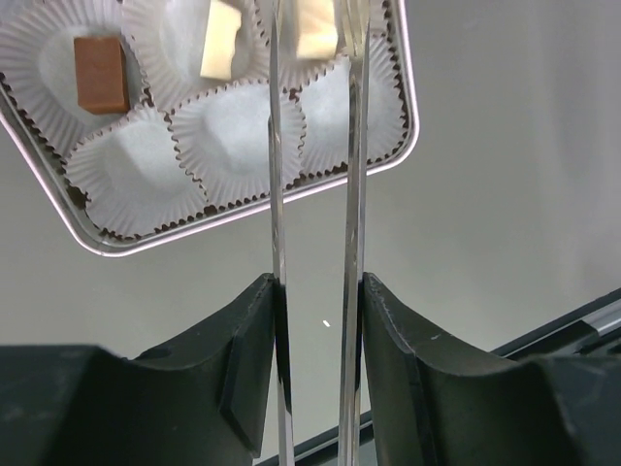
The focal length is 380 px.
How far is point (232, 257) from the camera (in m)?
0.264
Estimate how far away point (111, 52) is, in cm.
17.8
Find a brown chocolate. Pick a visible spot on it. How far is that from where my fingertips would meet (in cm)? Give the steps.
Where the fingertips would meet: pixel (317, 282), depth ≈ 14.9 cm
Brown chocolate: pixel (100, 57), depth ≈ 17.8 cm
Ahead = object depth - fingertip depth = 17.8 - 14.9 = 2.9 cm
Right of the fingertips ≈ -10.3 cm
Down from the fingertips ≈ -10.3 cm
Distance = √(ahead² + right² + down²) = √(2.9² + (-10.3)² + (-10.3)²) = 14.9 cm
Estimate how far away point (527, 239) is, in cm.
30.5
